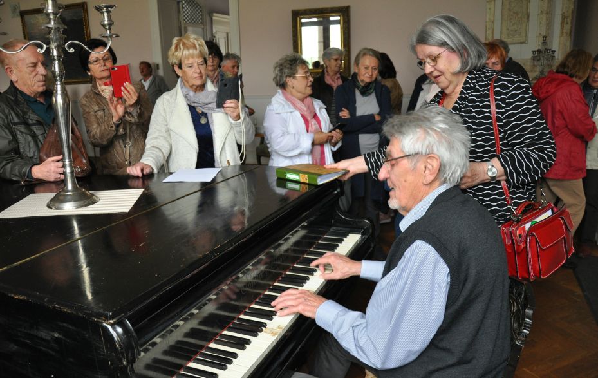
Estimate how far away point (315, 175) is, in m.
2.235
